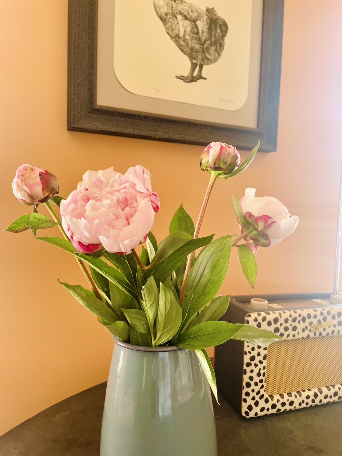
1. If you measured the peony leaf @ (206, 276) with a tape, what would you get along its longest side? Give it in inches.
Around 6 inches.
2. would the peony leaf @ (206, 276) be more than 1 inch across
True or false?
True.
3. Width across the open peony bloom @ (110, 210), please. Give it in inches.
Around 4 inches.
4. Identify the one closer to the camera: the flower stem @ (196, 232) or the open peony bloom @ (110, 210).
The open peony bloom.
